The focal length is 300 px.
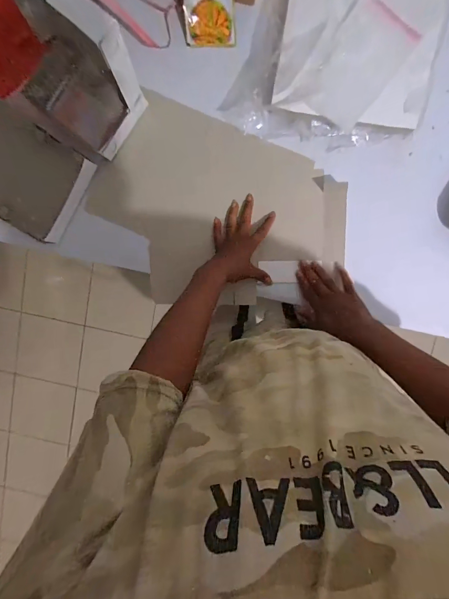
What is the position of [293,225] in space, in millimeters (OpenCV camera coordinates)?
(126, -133, 539)

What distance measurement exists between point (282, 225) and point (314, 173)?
0.103 metres

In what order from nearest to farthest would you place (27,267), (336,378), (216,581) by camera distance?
(216,581), (336,378), (27,267)

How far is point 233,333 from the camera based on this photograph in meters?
0.530

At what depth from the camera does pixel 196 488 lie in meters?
0.182

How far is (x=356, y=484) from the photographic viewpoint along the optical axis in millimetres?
175

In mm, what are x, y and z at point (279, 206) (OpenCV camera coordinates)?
(100, -165, 534)

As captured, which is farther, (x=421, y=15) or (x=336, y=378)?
(x=421, y=15)

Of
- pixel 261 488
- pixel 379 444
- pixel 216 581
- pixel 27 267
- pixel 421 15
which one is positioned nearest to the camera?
pixel 216 581

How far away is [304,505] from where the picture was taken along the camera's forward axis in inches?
6.42

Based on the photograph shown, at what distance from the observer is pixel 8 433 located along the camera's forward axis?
4.658 feet

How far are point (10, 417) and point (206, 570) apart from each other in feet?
5.391

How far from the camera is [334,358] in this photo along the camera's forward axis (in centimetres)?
31.1

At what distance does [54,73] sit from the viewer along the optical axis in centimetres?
50.8

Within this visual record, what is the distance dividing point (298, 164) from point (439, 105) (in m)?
0.243

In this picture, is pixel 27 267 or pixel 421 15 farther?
pixel 27 267

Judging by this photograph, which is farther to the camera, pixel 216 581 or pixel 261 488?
pixel 261 488

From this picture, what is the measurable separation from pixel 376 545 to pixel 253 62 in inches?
24.17

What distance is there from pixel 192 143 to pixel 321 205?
25.0cm

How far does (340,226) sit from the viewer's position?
0.523 meters

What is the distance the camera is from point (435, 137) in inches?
19.26

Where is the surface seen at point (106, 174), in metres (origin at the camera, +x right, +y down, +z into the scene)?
(-0.206, -0.221, 0.546)

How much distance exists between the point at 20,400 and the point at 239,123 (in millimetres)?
1537
